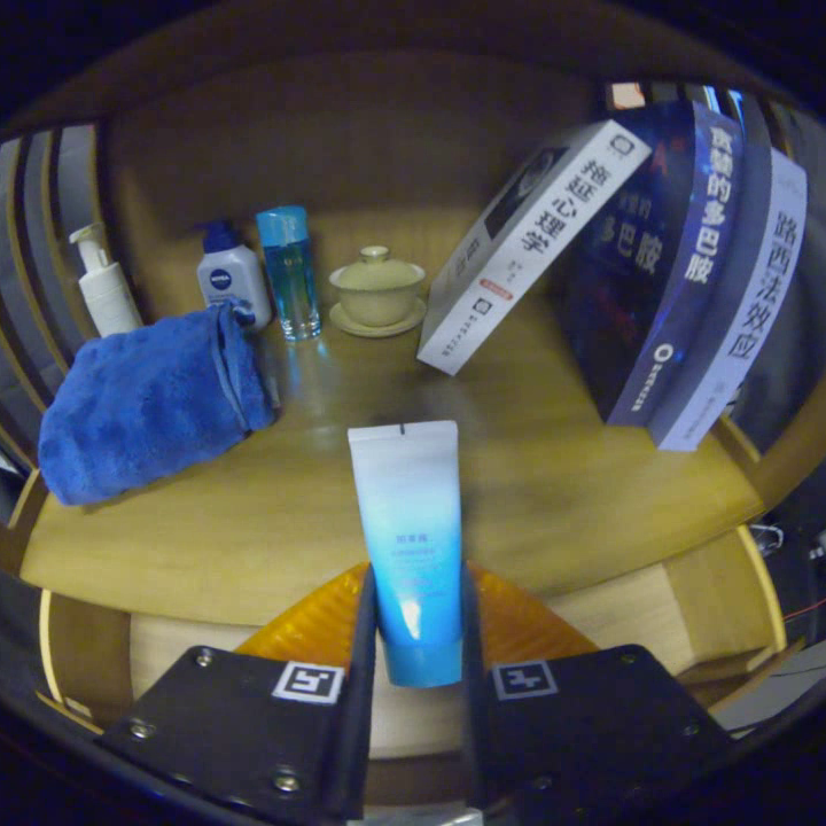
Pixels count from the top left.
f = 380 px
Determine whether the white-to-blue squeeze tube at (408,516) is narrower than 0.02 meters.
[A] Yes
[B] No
B
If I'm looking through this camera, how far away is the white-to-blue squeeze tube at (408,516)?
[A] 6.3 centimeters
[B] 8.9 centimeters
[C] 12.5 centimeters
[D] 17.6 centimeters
C
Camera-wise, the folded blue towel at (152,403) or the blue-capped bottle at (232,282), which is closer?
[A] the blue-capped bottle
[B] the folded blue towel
B
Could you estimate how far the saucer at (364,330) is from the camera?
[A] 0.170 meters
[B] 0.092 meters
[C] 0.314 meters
C
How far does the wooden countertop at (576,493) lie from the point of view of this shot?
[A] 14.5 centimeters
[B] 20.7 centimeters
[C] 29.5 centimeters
B
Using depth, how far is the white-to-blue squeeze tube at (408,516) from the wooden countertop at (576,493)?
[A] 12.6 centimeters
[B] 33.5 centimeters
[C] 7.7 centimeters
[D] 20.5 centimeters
A
